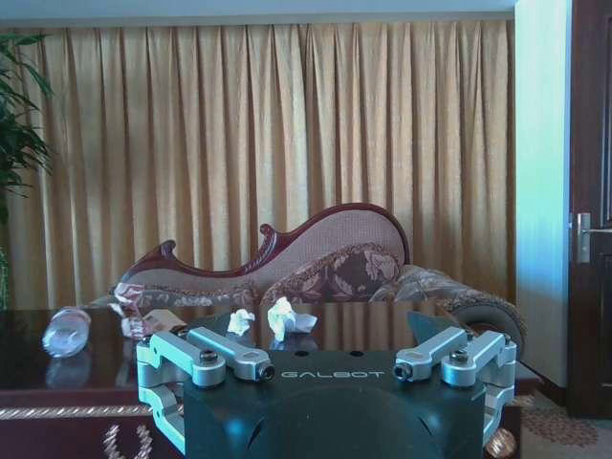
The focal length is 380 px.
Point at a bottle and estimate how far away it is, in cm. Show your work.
Location: (65, 333)
Endpoints: (49, 324), (85, 342)
Span in pixels = √((85 - 49)² + (342 - 324)²) = 40 px
True span ≈ 6.7 cm
Distance = focal length × true span / span in pixels = 380 × 6.7 / 40 = 63.6 cm
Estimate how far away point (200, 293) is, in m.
1.942
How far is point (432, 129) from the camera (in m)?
2.672
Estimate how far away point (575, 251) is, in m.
1.783
